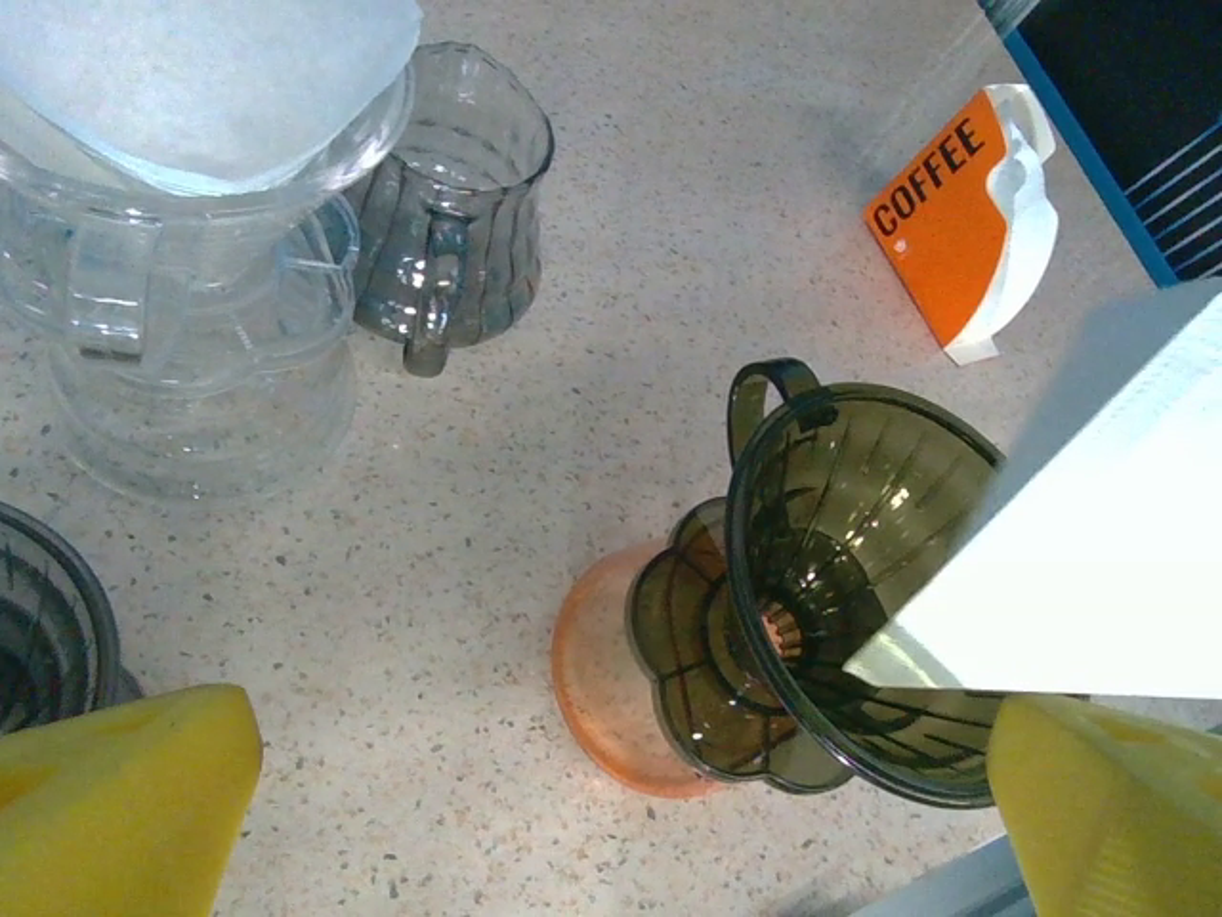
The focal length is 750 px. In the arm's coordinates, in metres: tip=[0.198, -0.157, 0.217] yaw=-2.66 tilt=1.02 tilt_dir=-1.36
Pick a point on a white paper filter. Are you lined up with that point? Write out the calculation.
White paper filter: at (210, 79)
Spot straight below the gripper: (388, 806)
Error right in the picture ~ -0.077 m
Error up in the picture ~ 0.118 m
Picture right, in the arm's axes = (cos(yaw), sin(yaw)) = (cos(-2.66), sin(-2.66)) = (-0.886, -0.463)
Picture up, in the arm's axes = (-sin(yaw), cos(yaw)) = (0.463, -0.886)
Move = error right * picture right + error up * picture up = -0.077 * (-0.886, -0.463) + 0.118 * (0.463, -0.886) = (0.123, -0.069) m
Goal = tip + move = (0.198, -0.157) + (0.123, -0.069) = (0.321, -0.226) m
Distance to move = sqrt(0.123**2 + (-0.069)**2) = 0.141 m
Lined up (within 0.02 m)? 0.141 >= 0.02, so no
